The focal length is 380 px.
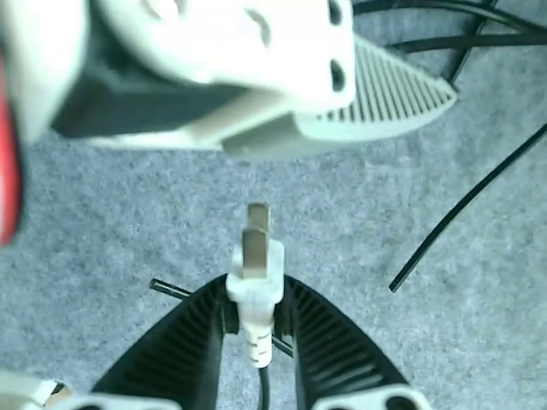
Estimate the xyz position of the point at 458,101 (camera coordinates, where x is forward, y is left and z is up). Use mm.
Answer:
(183, -82, 49)

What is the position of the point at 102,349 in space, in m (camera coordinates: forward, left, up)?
(0.220, 0.104, -0.082)

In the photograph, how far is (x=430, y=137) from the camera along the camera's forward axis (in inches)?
7.43

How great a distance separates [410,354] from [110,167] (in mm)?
201

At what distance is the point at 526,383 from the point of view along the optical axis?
251 mm

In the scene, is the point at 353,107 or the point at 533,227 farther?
the point at 533,227

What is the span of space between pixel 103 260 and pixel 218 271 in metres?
0.059

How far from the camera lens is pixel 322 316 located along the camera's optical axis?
102 mm

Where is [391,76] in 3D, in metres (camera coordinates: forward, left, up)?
(0.081, -0.022, 0.027)

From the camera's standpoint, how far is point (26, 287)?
0.203m

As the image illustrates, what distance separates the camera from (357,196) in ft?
0.648

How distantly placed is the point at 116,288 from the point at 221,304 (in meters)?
0.122

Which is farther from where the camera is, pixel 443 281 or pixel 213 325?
pixel 443 281

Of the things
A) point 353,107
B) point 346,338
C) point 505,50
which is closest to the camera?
point 353,107

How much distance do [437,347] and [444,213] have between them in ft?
0.293

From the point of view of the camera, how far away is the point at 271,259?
4.76 inches

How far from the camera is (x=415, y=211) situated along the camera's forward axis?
0.202 m

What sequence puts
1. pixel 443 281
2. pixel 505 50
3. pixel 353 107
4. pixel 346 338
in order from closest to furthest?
pixel 353 107 < pixel 346 338 < pixel 505 50 < pixel 443 281

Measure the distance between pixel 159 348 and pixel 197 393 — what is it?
16 millimetres

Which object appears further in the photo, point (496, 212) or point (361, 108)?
point (496, 212)

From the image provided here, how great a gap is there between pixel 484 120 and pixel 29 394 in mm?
258

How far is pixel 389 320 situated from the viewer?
22.7 centimetres

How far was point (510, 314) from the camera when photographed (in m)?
0.230
